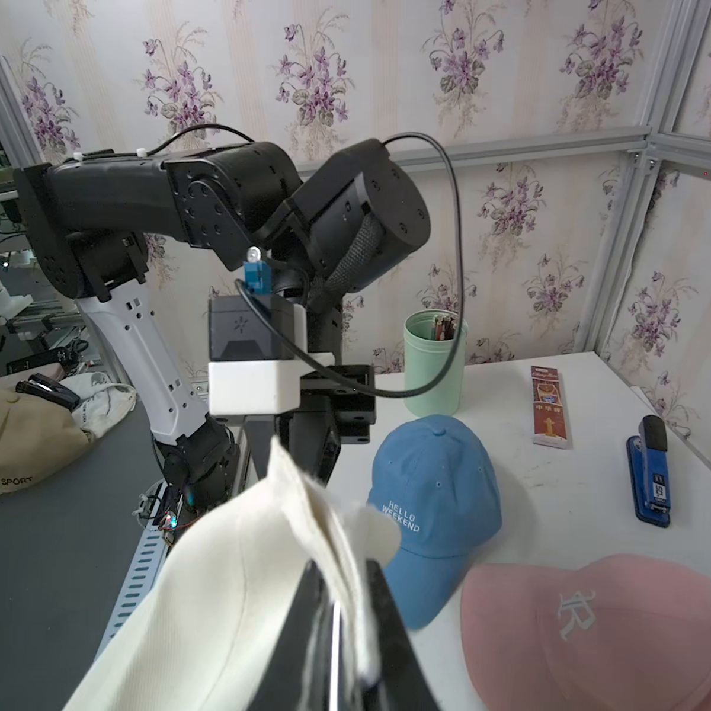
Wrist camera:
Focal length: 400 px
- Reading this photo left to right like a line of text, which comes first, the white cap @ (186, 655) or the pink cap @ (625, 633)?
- the white cap
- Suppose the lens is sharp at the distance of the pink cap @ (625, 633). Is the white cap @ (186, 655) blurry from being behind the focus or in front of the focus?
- in front of the focus
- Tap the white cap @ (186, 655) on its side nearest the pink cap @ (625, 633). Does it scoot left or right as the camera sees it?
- left
